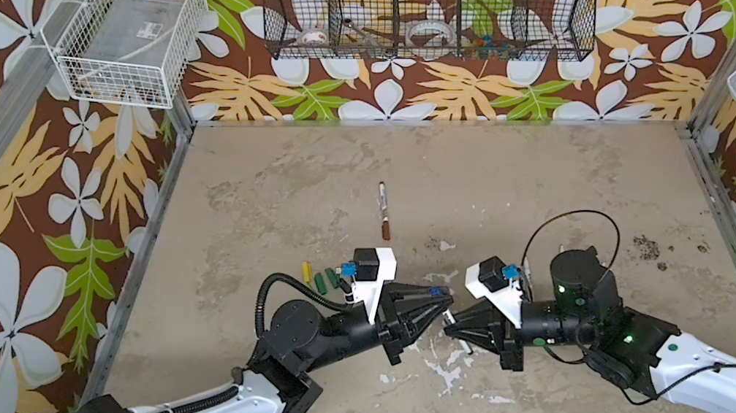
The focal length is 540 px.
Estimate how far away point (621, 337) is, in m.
0.614
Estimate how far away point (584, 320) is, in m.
0.617
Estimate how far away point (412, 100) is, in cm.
122.9
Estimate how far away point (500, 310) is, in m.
0.653
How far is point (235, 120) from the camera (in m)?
1.265
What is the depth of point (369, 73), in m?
1.157
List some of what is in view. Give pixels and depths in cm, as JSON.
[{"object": "white wire basket", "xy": [128, 35], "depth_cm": 86.9}]
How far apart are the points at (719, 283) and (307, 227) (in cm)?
77.9
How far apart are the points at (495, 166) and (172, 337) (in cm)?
70.2
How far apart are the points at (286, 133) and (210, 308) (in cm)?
44.8
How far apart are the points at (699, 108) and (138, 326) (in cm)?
124.2
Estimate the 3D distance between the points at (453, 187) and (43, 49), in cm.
72.7
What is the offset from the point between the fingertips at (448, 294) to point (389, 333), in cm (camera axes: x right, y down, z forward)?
-7.4, 3.3, -6.4
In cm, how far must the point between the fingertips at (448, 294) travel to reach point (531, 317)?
10.9
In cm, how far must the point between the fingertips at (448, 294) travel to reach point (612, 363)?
21.1
